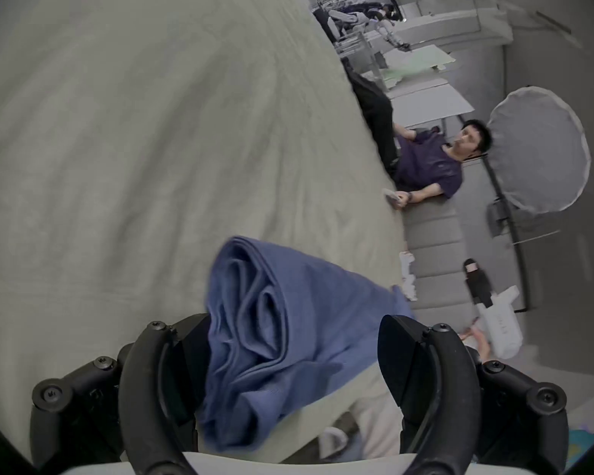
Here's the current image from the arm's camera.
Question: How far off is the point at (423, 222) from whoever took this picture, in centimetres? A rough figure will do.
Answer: About 113 centimetres.

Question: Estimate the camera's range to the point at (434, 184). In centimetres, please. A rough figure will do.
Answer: Maybe 105 centimetres.

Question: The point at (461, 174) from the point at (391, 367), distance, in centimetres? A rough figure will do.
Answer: 138 centimetres or so.

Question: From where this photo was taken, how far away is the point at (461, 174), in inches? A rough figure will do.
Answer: That's 40 inches.

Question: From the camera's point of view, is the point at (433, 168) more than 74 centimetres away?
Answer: yes

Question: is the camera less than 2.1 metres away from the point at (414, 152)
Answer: yes

